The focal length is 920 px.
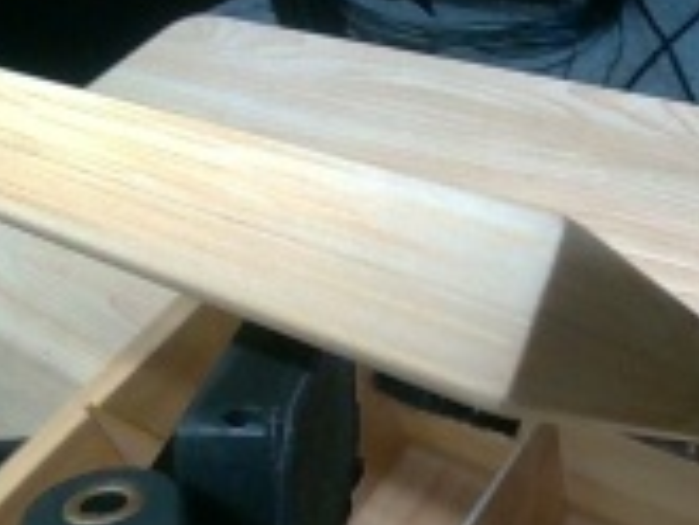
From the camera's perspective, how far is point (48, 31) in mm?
1321

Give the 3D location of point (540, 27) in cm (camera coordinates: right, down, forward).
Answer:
(35.2, -43.0, 167.7)

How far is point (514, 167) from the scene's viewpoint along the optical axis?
481mm

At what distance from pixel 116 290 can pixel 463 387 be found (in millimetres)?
436

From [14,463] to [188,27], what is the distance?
17.31 inches

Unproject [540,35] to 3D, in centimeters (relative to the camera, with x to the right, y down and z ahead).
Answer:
(35.0, -41.2, 166.6)

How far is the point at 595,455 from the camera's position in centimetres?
27.8

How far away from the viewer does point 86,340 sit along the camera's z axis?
1.518 ft

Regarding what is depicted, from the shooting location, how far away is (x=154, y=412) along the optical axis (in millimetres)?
339

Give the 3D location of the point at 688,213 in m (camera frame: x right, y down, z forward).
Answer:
(0.161, -0.023, 0.423)

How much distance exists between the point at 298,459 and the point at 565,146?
1.418 ft

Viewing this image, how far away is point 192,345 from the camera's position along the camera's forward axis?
349mm

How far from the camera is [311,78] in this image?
0.59 metres

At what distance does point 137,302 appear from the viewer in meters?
0.47

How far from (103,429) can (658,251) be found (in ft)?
0.82

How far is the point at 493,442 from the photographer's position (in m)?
0.33
